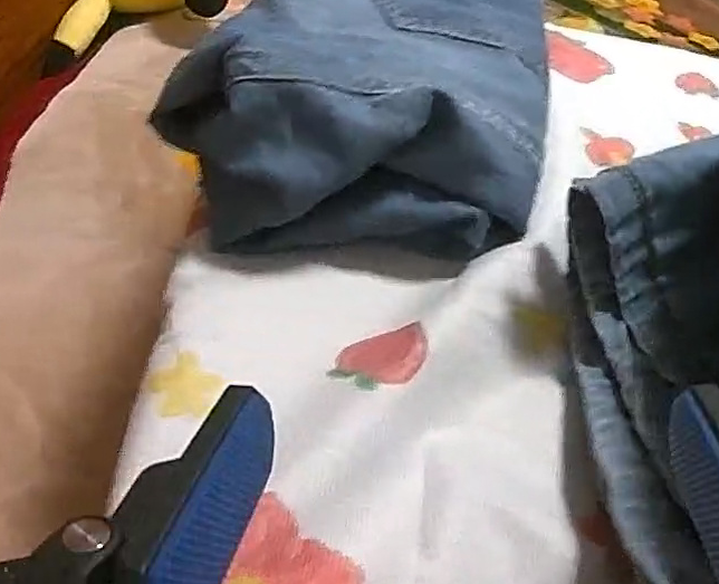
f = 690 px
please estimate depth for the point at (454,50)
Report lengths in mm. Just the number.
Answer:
322
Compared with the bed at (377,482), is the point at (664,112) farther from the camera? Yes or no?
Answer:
Yes
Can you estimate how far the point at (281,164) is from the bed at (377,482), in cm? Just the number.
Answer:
12.0
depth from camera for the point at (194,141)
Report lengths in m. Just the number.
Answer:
0.257
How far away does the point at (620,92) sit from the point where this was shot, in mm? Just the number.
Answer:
406
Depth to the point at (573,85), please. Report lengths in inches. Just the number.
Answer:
15.9
